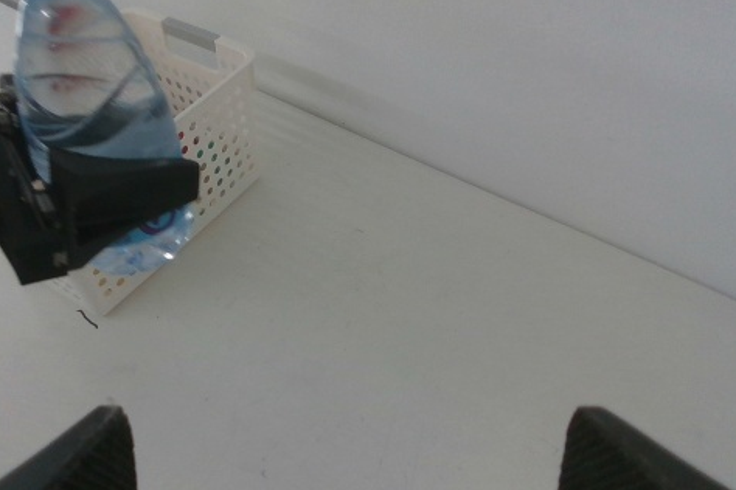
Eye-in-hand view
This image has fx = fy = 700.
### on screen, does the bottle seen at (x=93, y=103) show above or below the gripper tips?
In the picture, the bottle seen at (x=93, y=103) is above the gripper tips.

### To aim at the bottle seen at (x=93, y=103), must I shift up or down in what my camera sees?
Up, in the camera frame.

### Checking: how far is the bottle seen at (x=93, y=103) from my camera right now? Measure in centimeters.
I'd estimate 29.3 cm.

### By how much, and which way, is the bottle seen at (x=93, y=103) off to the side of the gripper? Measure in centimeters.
I'd say 9.7 cm to the left.

